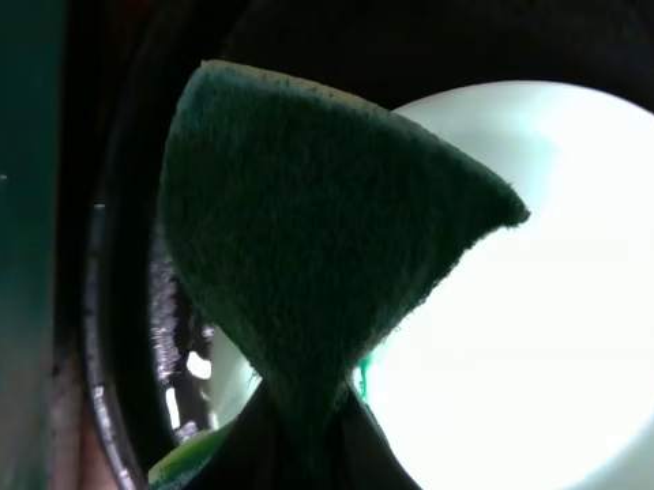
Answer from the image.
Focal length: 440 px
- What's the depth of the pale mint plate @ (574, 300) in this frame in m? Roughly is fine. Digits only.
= 0.17
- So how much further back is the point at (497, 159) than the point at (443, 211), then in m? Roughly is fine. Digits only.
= 0.07
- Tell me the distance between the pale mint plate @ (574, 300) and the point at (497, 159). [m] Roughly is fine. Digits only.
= 0.06
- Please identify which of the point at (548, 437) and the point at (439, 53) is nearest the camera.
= point at (439, 53)
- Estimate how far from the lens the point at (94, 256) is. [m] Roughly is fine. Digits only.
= 0.13
